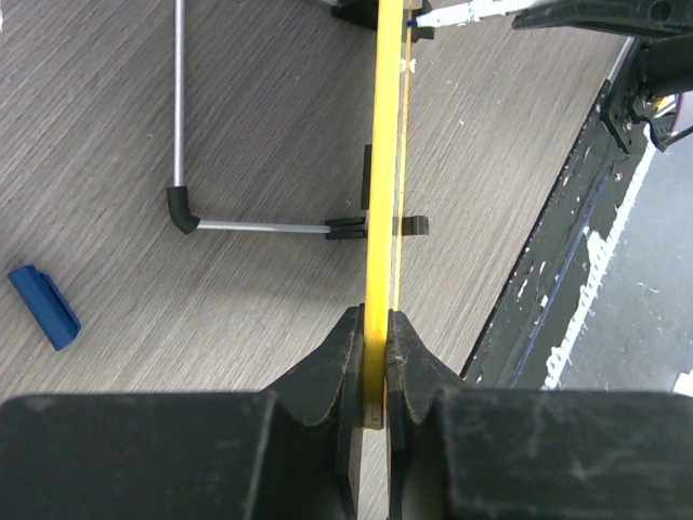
> Which has the larger depth value, pixel (x=79, y=381) or pixel (x=522, y=216)?
pixel (x=522, y=216)
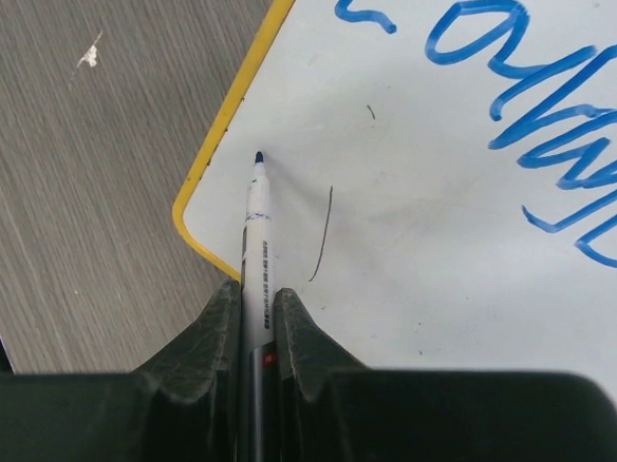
> Which has the larger depth value, pixel (x=6, y=169) or pixel (x=540, y=71)?
pixel (x=6, y=169)
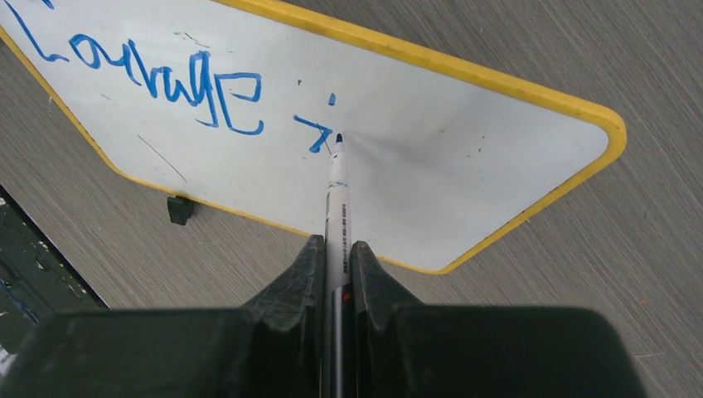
> Which has the larger depth value, pixel (x=436, y=152) or pixel (x=700, y=151)?
pixel (x=700, y=151)
